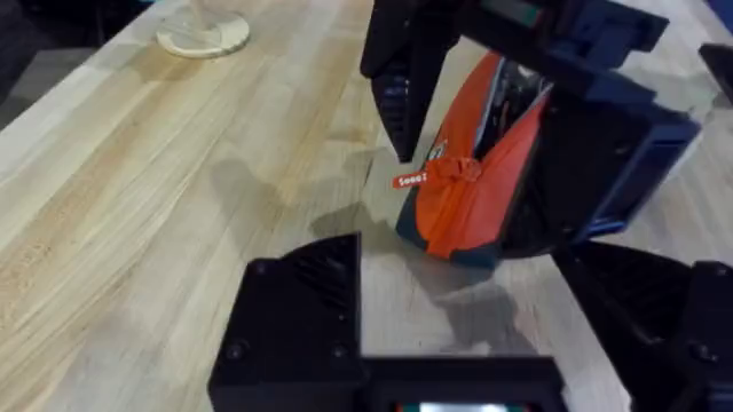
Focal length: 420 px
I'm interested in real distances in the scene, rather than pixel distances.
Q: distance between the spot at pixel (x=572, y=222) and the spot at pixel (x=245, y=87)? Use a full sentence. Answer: Measured point to point, the spot at pixel (x=572, y=222) and the spot at pixel (x=245, y=87) are 353mm apart.
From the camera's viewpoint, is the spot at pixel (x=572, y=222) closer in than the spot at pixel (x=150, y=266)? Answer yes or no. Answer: yes
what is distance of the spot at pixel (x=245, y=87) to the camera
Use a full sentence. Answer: The camera depth at the spot at pixel (x=245, y=87) is 424mm.
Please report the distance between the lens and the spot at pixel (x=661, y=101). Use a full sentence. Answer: The z-distance from the camera to the spot at pixel (x=661, y=101) is 462mm.
